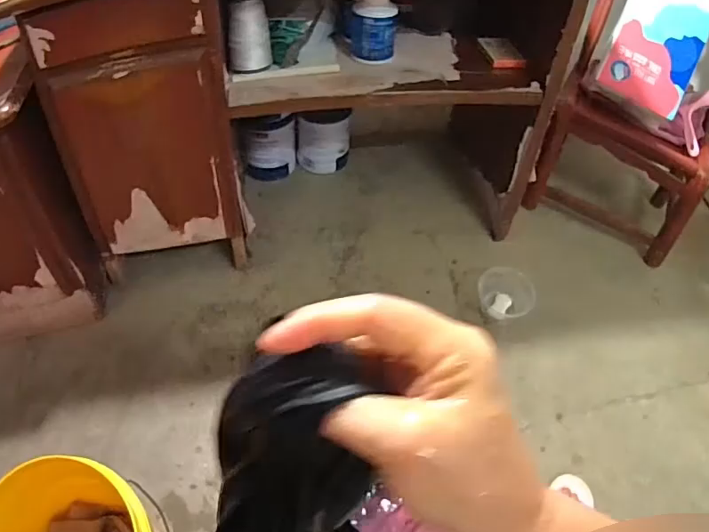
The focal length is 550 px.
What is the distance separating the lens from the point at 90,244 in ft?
3.203

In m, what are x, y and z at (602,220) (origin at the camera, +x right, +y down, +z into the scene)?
(0.621, -0.136, 1.290)

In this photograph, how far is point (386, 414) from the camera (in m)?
0.193

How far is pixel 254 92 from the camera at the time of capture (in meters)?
0.873

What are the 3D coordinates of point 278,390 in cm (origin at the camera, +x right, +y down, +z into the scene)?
(-3.0, 4.8, 21.0)

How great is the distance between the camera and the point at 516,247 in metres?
1.210

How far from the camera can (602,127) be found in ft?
3.548

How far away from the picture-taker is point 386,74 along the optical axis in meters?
0.908

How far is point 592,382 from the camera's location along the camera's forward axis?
0.999m

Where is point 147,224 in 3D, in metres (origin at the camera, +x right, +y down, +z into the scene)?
(-0.383, -0.089, 0.971)

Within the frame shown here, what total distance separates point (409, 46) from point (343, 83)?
7.25 inches

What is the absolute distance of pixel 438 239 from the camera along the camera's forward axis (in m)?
1.245

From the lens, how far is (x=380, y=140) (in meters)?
1.448
